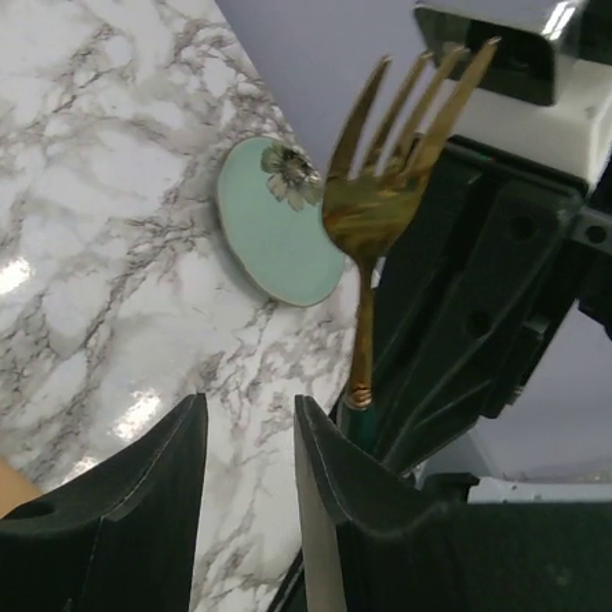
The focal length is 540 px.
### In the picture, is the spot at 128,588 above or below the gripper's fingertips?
below

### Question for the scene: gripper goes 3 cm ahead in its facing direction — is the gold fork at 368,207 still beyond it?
no

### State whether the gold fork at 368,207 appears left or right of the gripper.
right

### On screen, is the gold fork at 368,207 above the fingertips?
yes

